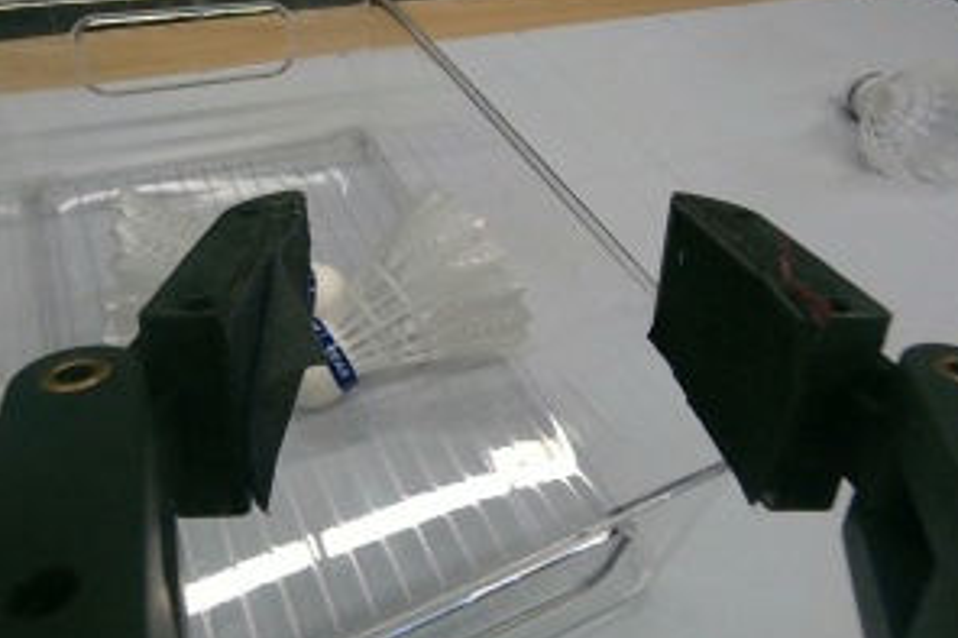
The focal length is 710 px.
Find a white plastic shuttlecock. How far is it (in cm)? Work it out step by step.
Position in the image: (920, 108)
Edges: (912, 69), (935, 180)
Size in the image = sqrt((935 - 912)**2 + (180 - 69)**2) = 113 px
Real size ~ 6.3 cm
Distance from the camera = focal length * real size / size in the image = 710 * 6.3 / 113 = 39.6 cm
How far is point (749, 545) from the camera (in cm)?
22.0
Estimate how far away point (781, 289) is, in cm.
8.4
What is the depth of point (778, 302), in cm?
8.3
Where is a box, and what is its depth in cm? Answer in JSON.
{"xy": [493, 487], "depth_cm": 22.4}
